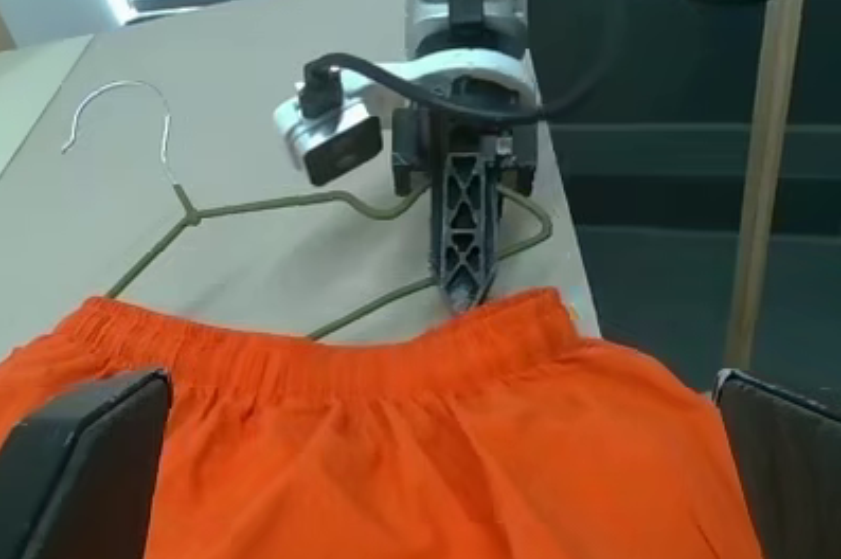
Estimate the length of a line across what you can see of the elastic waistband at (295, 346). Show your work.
Physical size ≈ 22.4 cm
Endpoints: (92, 351), (581, 340)
Size in the image = √((581 - 92)² + (351 - 340)²) = 489 px
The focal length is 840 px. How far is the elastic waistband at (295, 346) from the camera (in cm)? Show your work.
Distance = focal length × physical size / size in the image = 840 × 22.4 / 489 = 38.5 cm
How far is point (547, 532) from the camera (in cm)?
28.5
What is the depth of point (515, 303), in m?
0.364
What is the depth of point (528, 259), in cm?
41.5
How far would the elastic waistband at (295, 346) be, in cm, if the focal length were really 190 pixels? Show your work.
Distance = focal length × physical size / size in the image = 190 × 22.4 / 489 = 8.7 cm
